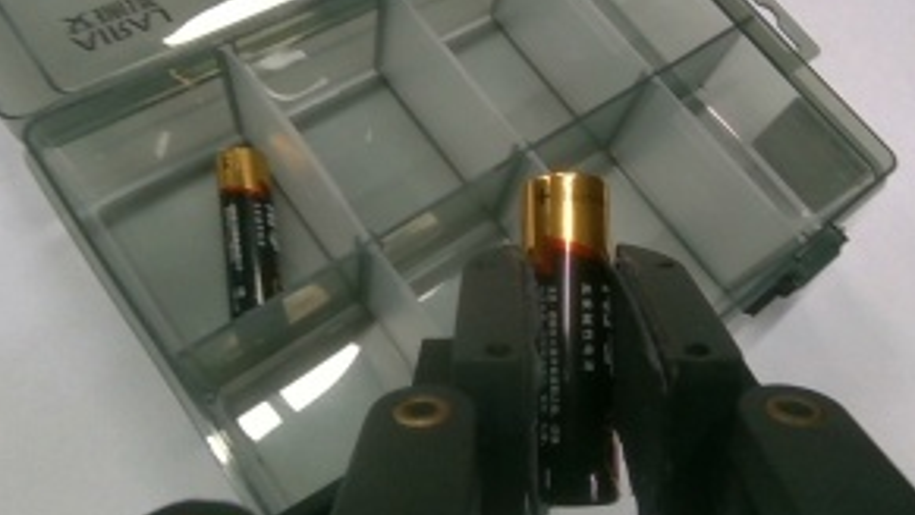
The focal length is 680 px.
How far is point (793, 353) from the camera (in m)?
0.219
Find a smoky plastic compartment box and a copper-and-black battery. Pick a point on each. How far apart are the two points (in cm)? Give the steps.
Smoky plastic compartment box: pixel (529, 42), depth ≈ 23.2 cm
Copper-and-black battery: pixel (564, 205), depth ≈ 10.5 cm
Offset in the image plane ≈ 6.6 cm
Depth offset = 23.2 - 10.5 = 12.7 cm
Straight-line distance = √(offset in the image plane² + depth offset²) = √(6.6² + 12.7²) = 14.3 cm
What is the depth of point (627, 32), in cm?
25.3
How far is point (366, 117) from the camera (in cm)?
21.4
